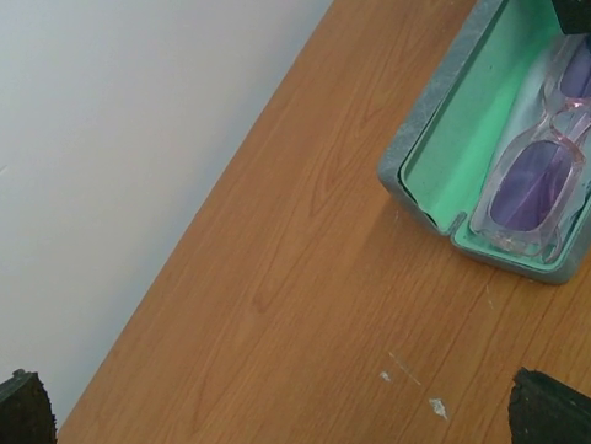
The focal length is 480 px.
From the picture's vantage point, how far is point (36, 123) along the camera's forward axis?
0.476 metres

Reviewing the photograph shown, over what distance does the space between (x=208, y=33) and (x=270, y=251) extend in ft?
0.976

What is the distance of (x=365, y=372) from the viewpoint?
0.296 m

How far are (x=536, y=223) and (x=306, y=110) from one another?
31.8 cm

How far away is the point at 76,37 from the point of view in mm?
484

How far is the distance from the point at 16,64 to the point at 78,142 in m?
0.093

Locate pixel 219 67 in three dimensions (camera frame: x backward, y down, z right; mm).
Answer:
(-585, -189, -93)

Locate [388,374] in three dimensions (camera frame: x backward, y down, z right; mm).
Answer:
(-284, 90, 55)

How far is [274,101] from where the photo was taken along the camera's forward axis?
0.590m

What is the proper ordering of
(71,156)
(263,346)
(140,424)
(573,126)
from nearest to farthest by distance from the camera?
1. (573,126)
2. (263,346)
3. (140,424)
4. (71,156)

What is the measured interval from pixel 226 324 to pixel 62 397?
0.273 m

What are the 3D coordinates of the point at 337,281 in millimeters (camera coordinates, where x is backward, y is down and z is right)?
(-355, 43, 30)

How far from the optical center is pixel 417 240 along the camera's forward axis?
1.069 ft

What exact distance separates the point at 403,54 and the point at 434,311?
27.0cm

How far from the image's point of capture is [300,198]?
442 millimetres

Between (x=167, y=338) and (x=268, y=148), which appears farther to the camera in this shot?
(x=268, y=148)

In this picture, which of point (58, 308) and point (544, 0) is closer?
point (544, 0)

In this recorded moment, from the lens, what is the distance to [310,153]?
1.547 feet

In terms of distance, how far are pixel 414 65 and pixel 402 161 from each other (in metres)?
0.220

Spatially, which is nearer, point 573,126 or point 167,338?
point 573,126

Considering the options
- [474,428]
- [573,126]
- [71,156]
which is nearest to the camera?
[474,428]

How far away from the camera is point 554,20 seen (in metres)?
0.304

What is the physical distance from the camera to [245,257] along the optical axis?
1.485 ft
